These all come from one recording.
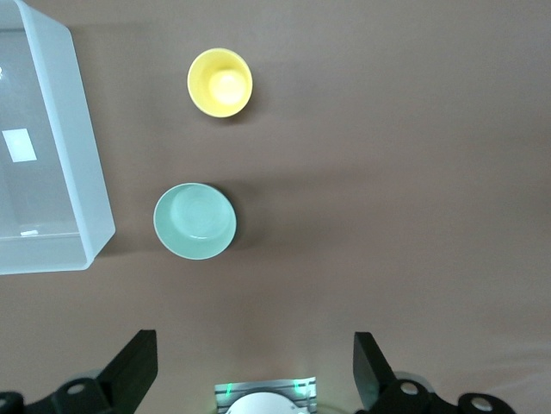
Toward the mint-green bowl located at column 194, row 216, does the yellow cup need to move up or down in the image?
down

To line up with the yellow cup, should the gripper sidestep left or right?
left

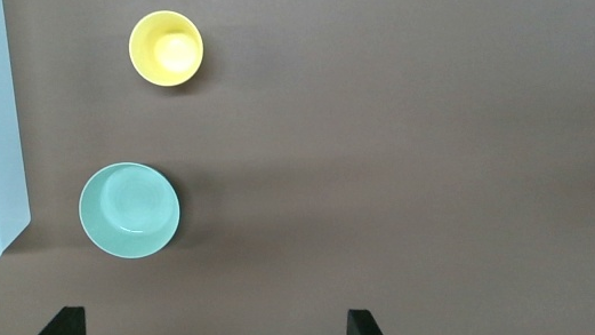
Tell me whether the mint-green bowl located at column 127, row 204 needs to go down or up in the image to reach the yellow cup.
up

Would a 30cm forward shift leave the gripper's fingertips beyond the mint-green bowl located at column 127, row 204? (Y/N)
N

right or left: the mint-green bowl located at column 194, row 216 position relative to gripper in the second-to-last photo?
left

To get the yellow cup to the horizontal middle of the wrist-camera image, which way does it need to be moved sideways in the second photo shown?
right

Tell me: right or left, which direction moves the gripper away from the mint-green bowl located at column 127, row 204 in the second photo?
right

